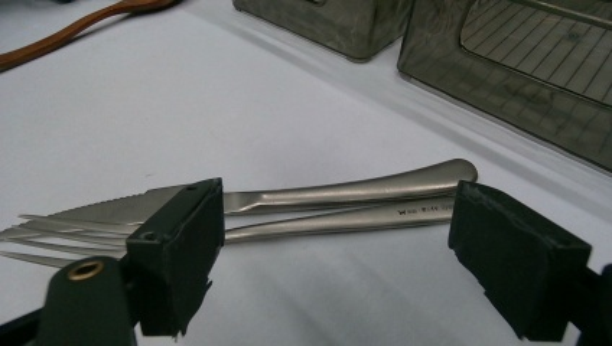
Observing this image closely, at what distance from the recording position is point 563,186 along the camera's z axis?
5.98 inches

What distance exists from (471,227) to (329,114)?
119mm

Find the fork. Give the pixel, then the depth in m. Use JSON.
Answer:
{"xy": [318, 222], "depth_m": 0.139}

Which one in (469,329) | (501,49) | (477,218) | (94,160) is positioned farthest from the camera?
(501,49)

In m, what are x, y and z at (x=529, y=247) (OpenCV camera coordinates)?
(0.048, 0.016, 0.067)

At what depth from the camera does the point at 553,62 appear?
214 mm

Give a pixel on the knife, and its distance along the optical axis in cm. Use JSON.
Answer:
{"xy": [339, 189], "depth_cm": 15.1}

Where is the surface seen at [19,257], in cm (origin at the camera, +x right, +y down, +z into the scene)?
(-12.7, 3.7, 13.9)

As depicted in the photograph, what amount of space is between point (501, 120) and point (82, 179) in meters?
0.233

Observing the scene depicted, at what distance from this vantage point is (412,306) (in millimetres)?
120

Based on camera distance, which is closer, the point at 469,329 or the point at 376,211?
the point at 469,329

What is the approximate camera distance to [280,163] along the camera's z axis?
167 mm

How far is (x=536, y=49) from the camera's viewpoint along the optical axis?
0.736 feet

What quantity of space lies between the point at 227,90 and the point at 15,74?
0.165m

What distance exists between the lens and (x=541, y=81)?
151 mm

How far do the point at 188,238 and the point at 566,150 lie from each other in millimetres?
189

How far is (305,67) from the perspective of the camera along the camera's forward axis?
8.70 inches

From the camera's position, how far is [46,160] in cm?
17.5

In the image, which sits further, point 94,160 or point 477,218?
point 94,160
